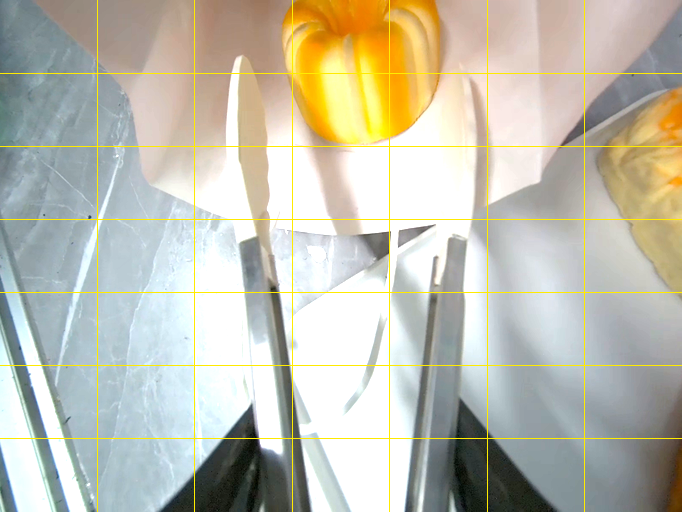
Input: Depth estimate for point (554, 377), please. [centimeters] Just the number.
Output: 15.6
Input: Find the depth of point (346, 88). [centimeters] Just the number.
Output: 13.3
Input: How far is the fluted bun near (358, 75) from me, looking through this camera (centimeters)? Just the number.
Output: 12.8
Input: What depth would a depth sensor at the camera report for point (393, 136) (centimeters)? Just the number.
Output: 15.4
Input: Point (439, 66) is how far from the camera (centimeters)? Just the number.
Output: 14.2
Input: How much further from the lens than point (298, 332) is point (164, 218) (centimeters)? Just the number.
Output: 3.2
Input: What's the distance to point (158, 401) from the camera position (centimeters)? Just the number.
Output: 19.0
